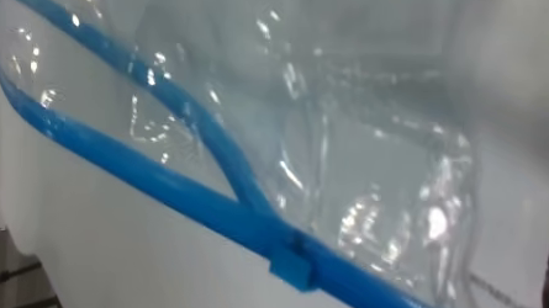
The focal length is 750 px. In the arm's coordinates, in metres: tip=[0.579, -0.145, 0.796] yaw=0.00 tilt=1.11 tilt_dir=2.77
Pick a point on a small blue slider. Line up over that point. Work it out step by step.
Small blue slider: pixel (295, 270)
Going straight down, the gripper lands at: (533, 203)
Offset right in the image ≈ -0.026 m
Offset up in the image ≈ -0.015 m
Image right, in the arm's axes = (cos(yaw), sin(yaw)) = (cos(0.00), sin(0.00)) = (1.000, 0.000)
Image up, in the arm's axes = (-sin(yaw), cos(yaw)) = (0.000, 1.000)
Move = offset right · image right + offset up · image up = -0.026 · (1.000, 0.000) + (-0.015) · (0.000, 1.000) = (-0.026, -0.015) m
Target = tip + move = (0.579, -0.145) + (-0.026, -0.015) = (0.553, -0.160) m
Length of the move = √((-0.026)² + (-0.015)²) = 0.030 m
Lined up before the move (within 0.02 m)? 0.030 ≥ 0.02, so no
